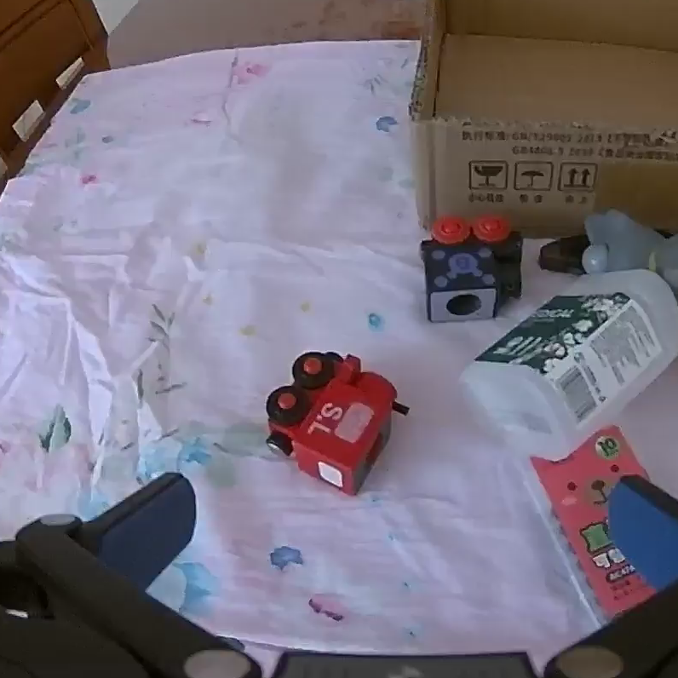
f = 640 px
Input: Could you tell me whether the red toy train would fit into a gap 10 cm wide? Answer yes or no.
Output: Yes.
Input: Which has the larger distance to the camera, the red toy train or the cardboard box at x=564, y=97?
Output: The cardboard box.
